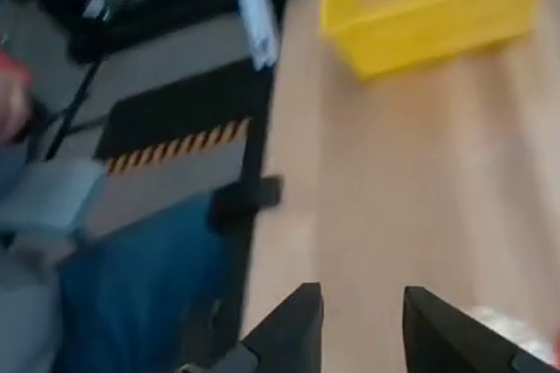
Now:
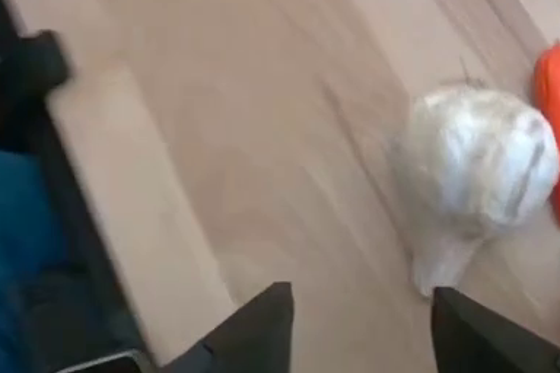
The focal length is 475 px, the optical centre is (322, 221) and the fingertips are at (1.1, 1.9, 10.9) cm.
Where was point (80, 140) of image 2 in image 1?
[262, 244]
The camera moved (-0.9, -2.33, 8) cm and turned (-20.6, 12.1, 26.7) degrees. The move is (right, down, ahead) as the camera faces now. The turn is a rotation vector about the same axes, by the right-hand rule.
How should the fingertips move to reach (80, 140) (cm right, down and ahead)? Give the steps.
Same point in image 1: (262, 244)
Lens distortion: small
Corrected for the turn = (262, 244) rotated by (20.6, -12.1, -26.7) degrees = (131, 123)
Parallax in x = 131 − 80 = 51 px
Pixels from centre = 131 − 322 = -191 px
Depth = (focal length × move right − pixels from centre × move ahead) / parallax = (475 × (-0.9) − (-191) × 8) / 51 = (-427.5 − (-1528)) / 51 = 1100.5 / 51 = 21.6 cm
Right of the camera = (x − centre x) × depth / focal length = (80 − 322) × 21.6 / 475 = -11.0 cm
Down from the camera = (y − centre y) × depth / focal length = (140 − 221) × 21.6 / 475 = -3.7 cm
From the fingertips = (right, down, depth) − fingertips = (-11.0, -3.7, 21.6) − (1.1, 1.9, 10.9) = (-12.1, -5.6, 10.7) cm
Is that point where the fingertips would close? no
